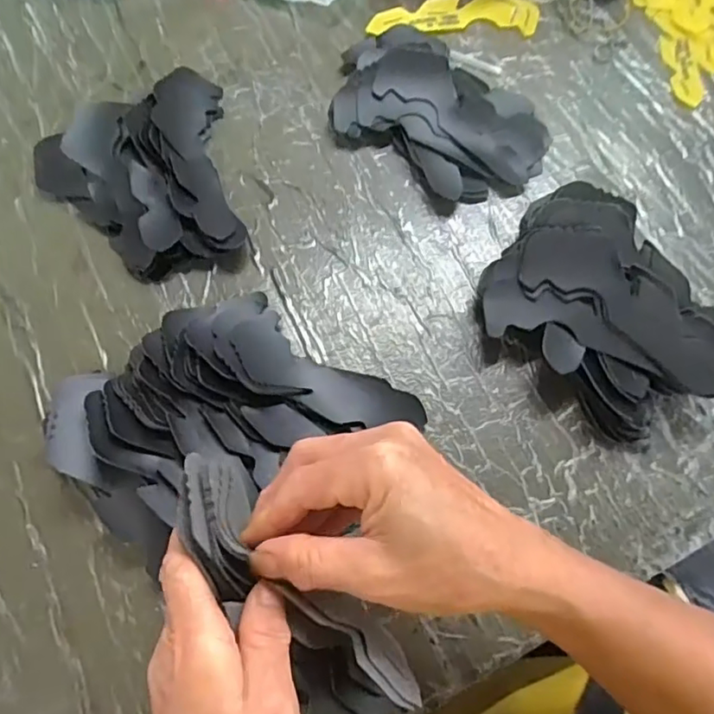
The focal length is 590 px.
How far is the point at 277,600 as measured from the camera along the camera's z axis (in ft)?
0.859

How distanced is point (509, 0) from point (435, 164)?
19.4 cm

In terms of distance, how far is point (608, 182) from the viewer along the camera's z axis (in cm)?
45.5

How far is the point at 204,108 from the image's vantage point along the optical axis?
1.538 ft

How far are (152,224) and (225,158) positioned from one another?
0.292 feet

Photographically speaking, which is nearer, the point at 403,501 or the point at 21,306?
the point at 403,501

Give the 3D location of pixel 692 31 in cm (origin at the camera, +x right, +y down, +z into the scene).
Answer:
(28.4, -27.6, 49.6)

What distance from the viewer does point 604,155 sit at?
0.465 m

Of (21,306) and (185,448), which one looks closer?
(185,448)

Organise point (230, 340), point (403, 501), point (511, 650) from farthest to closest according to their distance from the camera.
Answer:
point (230, 340) → point (511, 650) → point (403, 501)

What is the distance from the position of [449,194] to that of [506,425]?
0.179 metres

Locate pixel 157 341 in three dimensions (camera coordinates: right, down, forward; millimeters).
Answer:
(-134, -11, 394)

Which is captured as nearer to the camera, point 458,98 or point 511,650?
point 511,650

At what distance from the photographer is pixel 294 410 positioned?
1.260ft

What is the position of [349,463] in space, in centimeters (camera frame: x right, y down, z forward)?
(-0.3, 4.4, 24.1)

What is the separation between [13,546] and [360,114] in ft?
1.281

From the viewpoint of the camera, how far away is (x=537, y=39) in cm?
50.0

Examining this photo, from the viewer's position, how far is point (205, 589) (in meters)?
0.247

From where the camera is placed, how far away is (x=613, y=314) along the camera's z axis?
38.1 centimetres

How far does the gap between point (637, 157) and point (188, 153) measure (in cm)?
35.1

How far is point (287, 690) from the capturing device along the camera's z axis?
23.0 cm

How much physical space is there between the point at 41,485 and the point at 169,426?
0.103 m

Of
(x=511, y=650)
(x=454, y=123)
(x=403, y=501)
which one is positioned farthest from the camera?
(x=454, y=123)
